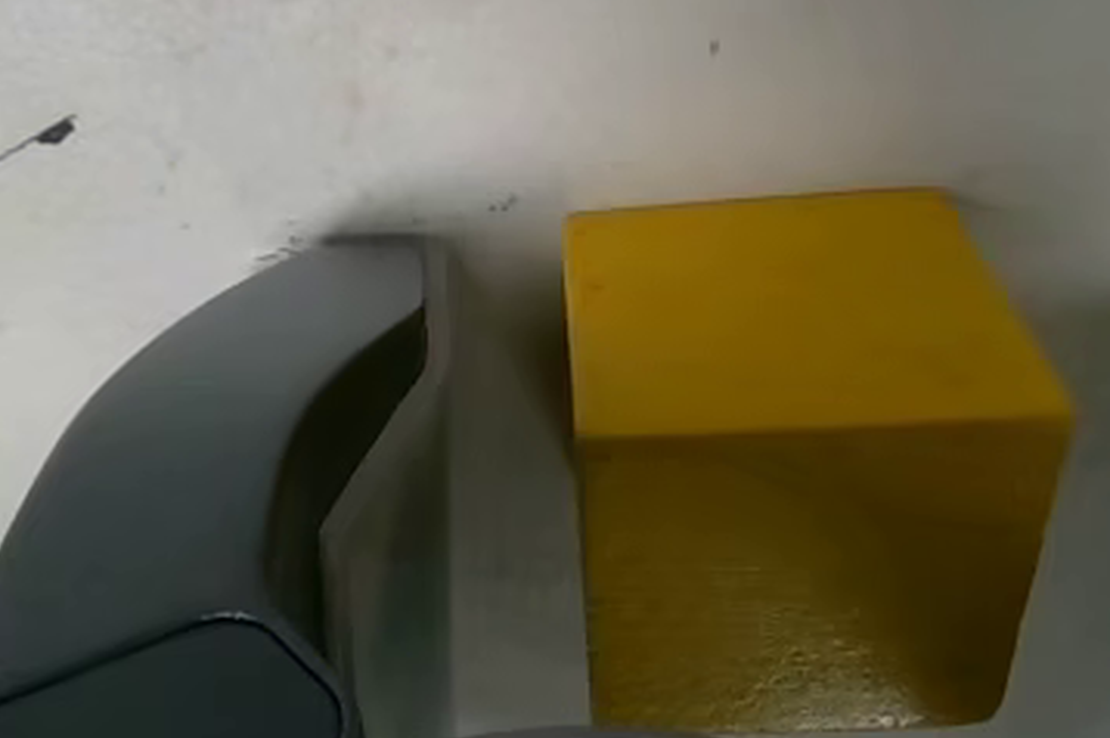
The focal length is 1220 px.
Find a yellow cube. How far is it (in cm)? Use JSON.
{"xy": [810, 460], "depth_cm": 9.9}
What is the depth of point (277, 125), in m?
0.13
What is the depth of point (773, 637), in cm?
11.0
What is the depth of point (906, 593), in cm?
10.6
